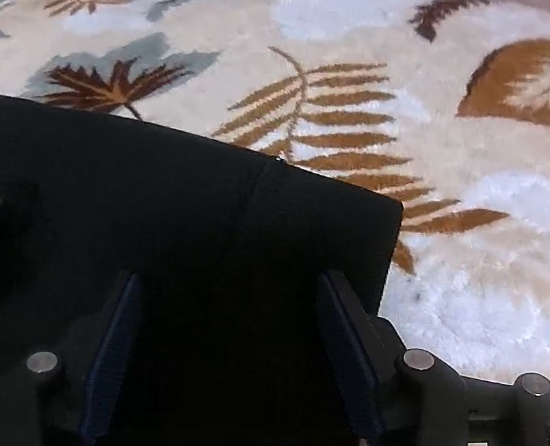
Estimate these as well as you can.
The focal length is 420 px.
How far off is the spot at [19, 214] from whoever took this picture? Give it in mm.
134 mm
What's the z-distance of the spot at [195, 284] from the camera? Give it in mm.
122 mm
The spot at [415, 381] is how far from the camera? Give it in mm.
75 mm
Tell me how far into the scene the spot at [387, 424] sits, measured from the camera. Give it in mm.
71 mm
